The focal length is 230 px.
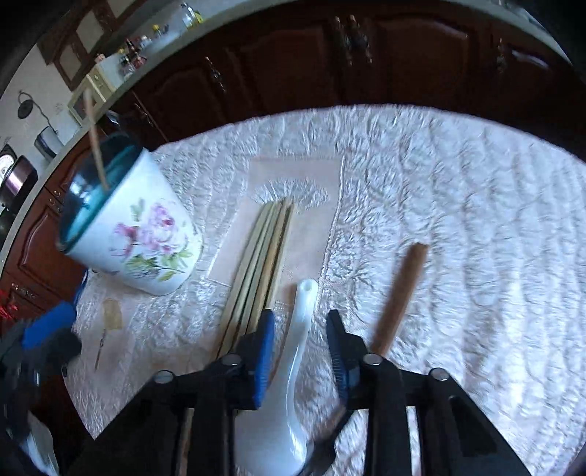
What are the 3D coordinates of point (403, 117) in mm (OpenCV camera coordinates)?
(95, -125, 153)

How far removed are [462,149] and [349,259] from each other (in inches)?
5.49

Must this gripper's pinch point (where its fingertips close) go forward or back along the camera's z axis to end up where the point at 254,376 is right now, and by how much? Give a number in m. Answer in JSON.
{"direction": "back", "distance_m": 0.057}

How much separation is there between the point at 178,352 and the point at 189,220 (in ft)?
0.398

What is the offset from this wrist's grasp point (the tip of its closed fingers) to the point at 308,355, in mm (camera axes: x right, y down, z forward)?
(7, 23, 4)

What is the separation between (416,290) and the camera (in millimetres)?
132

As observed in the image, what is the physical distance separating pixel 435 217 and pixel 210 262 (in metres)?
0.192

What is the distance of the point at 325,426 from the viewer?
0.107 metres

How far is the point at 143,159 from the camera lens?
0.129m

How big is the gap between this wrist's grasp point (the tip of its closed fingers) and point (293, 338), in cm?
1.9

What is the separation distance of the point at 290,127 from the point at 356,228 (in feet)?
0.393

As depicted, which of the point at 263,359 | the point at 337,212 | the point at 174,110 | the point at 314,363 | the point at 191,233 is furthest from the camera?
the point at 174,110

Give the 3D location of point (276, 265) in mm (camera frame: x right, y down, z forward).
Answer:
(-14, 4, 170)

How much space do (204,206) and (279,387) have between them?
19.7 centimetres

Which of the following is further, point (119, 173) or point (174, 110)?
point (174, 110)

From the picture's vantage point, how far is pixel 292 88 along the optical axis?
52.0 cm

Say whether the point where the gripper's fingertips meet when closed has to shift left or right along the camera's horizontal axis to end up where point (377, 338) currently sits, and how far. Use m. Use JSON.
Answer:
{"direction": "right", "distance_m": 0.049}

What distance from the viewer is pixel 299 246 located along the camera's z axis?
17.3cm

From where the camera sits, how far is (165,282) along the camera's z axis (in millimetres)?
183

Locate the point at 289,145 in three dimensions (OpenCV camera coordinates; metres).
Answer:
(-0.006, -0.109, 0.195)

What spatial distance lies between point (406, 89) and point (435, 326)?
633mm

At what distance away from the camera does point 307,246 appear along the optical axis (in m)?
0.171

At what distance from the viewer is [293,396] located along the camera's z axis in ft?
0.401

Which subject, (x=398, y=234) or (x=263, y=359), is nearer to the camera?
(x=263, y=359)

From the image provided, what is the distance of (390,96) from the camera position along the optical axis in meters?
0.467

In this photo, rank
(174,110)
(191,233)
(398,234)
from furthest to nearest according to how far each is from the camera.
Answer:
(174,110), (191,233), (398,234)
